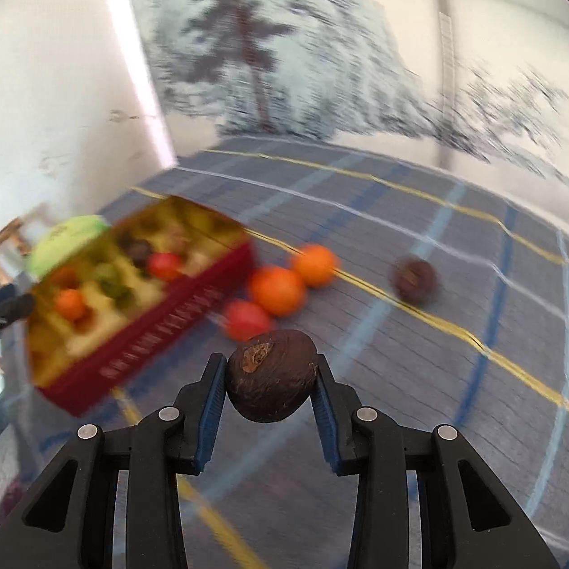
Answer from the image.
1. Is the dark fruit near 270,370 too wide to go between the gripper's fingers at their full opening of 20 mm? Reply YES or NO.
YES
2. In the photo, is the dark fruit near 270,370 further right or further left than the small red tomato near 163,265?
right
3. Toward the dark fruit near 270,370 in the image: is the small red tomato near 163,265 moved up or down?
down
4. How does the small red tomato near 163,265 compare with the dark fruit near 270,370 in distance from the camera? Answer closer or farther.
farther
